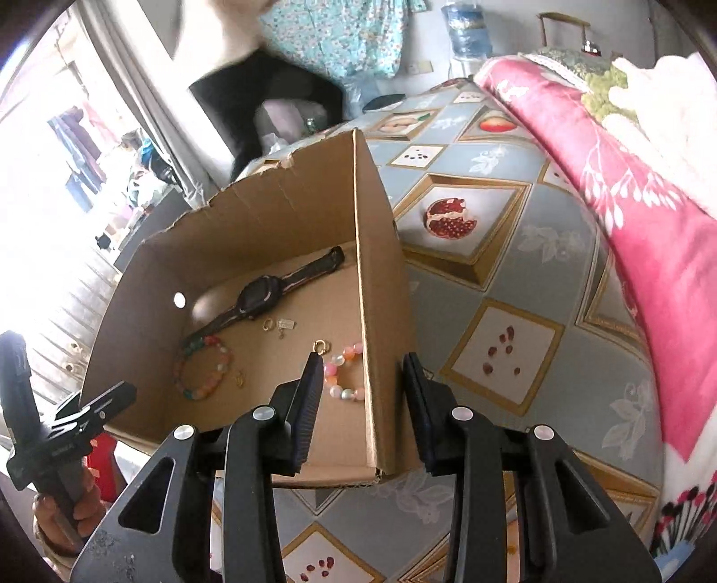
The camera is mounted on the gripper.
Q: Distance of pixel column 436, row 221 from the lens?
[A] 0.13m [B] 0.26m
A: B
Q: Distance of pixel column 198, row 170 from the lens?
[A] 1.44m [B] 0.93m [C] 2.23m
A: A
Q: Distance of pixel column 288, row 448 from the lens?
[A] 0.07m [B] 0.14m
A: A
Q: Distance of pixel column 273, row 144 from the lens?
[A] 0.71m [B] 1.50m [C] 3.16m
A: B
